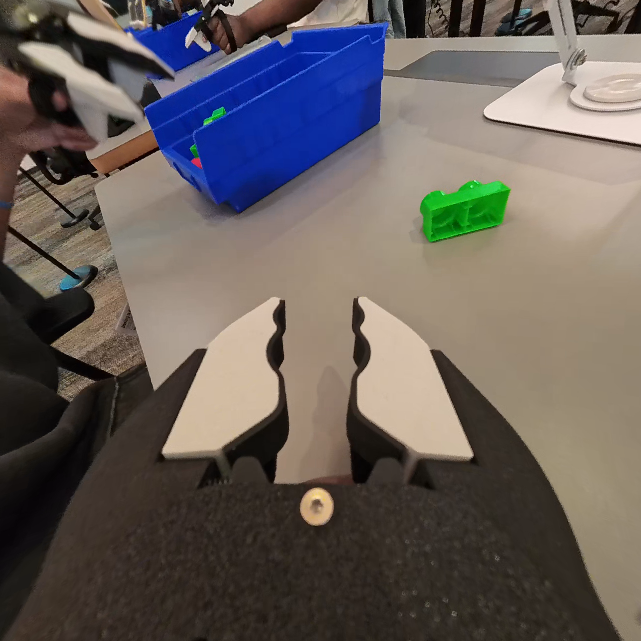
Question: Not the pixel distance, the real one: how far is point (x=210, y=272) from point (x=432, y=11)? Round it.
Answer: 437 cm

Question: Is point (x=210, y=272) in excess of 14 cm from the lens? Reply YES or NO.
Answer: YES

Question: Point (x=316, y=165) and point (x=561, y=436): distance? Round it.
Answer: 40 cm

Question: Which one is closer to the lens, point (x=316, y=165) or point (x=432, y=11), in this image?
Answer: point (x=316, y=165)

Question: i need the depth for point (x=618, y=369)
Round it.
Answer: 16 cm

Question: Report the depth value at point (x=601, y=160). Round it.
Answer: 26 cm

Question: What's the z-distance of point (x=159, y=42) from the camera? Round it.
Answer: 96 cm

